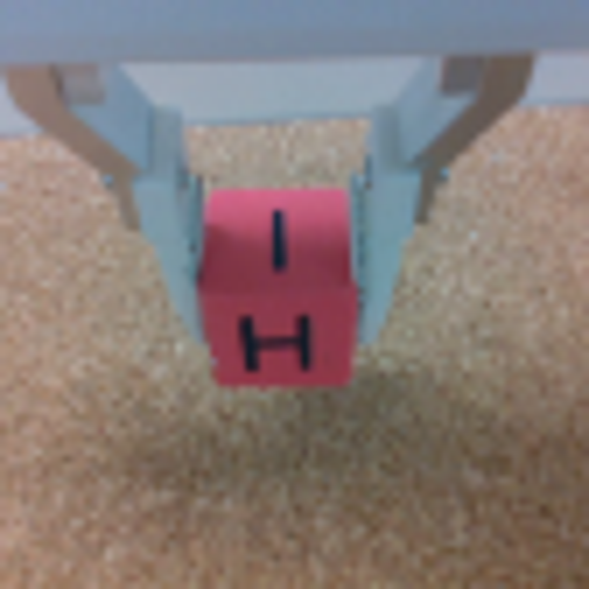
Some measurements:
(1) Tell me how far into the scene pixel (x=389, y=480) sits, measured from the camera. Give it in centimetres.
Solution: 21 centimetres.
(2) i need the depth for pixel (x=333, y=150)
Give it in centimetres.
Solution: 32 centimetres.
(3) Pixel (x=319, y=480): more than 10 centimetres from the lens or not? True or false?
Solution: True.
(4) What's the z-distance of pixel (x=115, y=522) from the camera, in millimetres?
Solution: 205 millimetres.
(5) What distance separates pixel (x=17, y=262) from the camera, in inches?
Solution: 11 inches.
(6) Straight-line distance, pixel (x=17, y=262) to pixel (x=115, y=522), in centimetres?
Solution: 12 centimetres.
